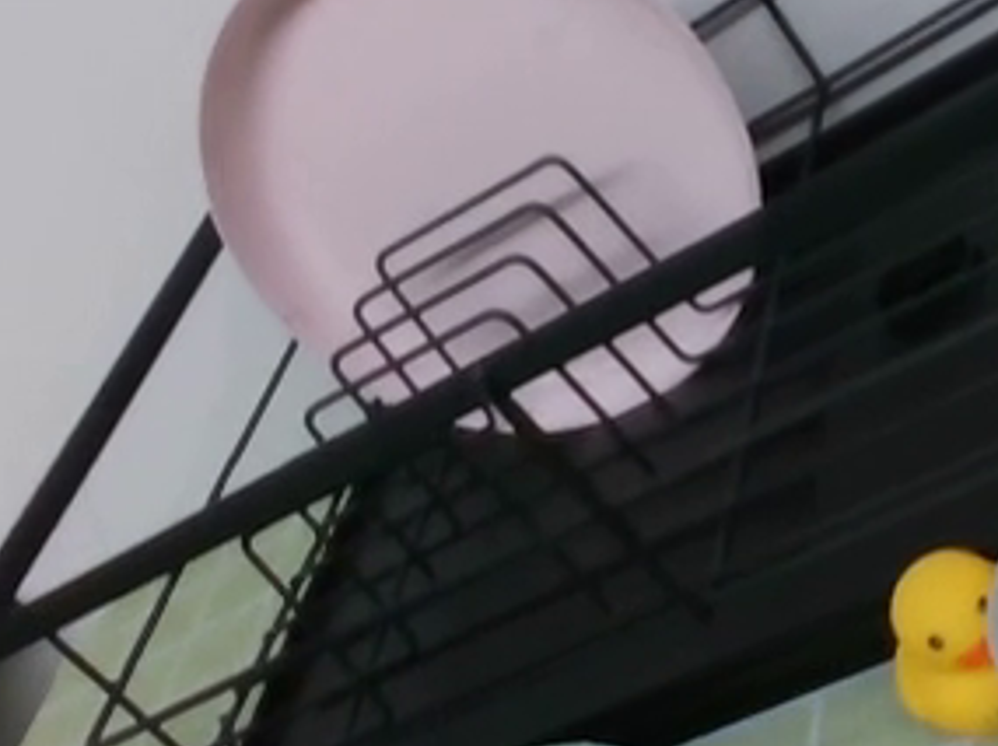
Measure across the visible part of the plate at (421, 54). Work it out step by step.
True size ~ 16.5 cm
Edges: (225, 241), (659, 7)
Size in pixels = sqrt((659 - 225)**2 + (241 - 7)**2) = 493 px
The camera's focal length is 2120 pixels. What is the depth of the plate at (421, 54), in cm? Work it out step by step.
Distance = focal length * true size / size in pixels = 2120 * 16.5 / 493 = 71.0 cm
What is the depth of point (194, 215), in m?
0.849
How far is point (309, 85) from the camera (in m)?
0.683
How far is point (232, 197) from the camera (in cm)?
69.5
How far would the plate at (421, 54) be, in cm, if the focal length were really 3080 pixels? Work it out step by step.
Distance = focal length * true size / size in pixels = 3080 * 16.5 / 493 = 103.1 cm
